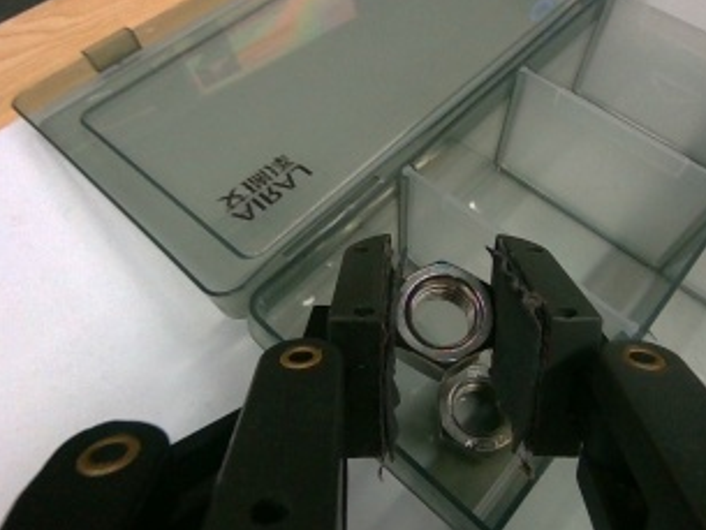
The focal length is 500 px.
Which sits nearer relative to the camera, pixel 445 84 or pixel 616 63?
pixel 616 63

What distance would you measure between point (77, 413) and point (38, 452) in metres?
0.01

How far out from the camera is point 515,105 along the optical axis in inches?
5.51

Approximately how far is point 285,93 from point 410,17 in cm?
6.5

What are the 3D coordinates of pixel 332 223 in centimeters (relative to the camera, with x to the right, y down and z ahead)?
(-0.5, -1.0, 11.9)

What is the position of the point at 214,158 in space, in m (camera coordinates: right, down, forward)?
(-0.046, -0.036, 0.172)

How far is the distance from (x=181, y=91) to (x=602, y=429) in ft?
0.59

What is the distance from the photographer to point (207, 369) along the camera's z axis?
143 mm

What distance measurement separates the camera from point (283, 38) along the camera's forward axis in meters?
0.20

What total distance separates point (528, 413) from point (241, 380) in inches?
3.45

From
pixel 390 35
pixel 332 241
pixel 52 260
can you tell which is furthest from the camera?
pixel 390 35

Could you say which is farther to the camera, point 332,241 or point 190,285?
point 190,285

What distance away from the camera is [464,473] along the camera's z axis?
0.400 ft

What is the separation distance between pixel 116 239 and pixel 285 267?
81 millimetres

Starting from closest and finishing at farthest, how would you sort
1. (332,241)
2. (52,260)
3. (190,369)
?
(332,241)
(190,369)
(52,260)

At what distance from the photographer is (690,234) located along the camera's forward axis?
12.4cm

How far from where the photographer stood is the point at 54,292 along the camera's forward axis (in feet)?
0.52

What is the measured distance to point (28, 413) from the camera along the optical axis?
14.1 cm

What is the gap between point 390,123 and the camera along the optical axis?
176 millimetres

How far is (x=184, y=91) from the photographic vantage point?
191 mm

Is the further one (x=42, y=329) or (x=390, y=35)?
(x=390, y=35)

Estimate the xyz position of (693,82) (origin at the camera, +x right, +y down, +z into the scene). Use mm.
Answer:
(105, -57, 145)
